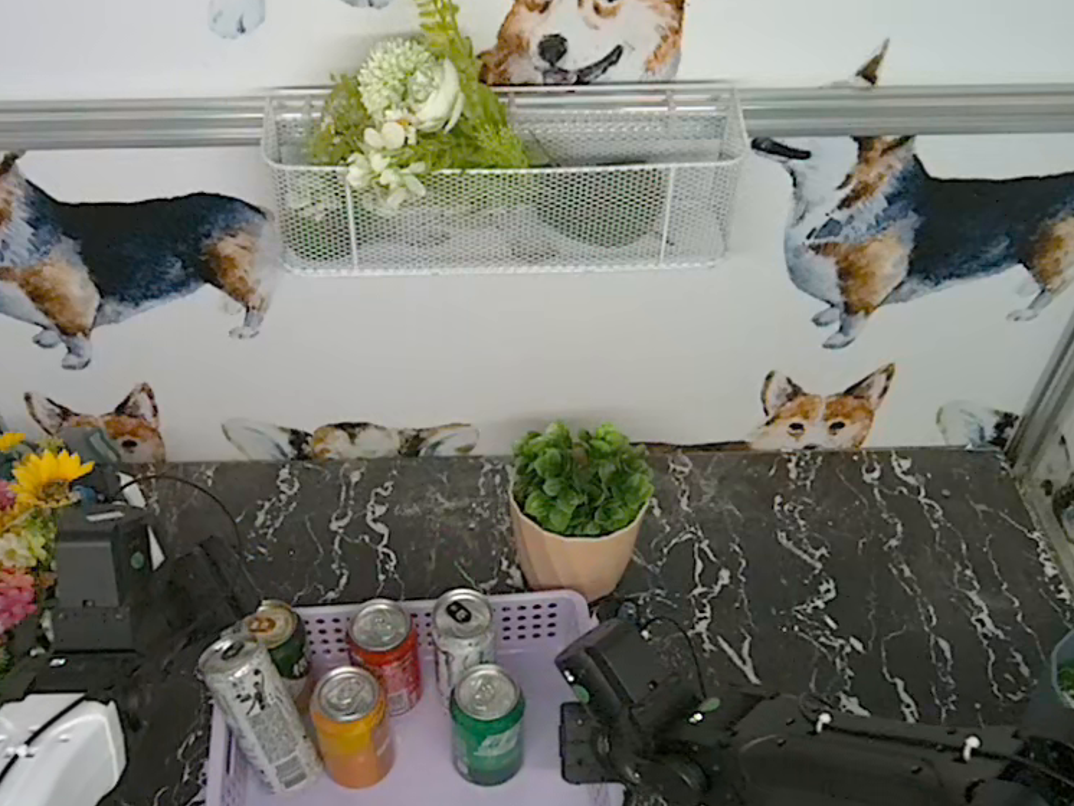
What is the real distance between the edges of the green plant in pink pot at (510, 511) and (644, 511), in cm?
12.8
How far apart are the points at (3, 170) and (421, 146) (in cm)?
42.7
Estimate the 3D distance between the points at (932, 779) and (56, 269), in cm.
92.4
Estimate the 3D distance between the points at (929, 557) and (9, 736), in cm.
93.8
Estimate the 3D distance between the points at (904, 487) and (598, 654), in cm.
64.4
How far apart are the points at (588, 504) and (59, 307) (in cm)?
58.3
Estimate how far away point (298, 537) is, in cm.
117.4
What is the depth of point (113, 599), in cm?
67.3
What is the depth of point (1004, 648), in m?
1.079
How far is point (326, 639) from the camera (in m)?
1.026
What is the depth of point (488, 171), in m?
0.852
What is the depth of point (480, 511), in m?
1.199
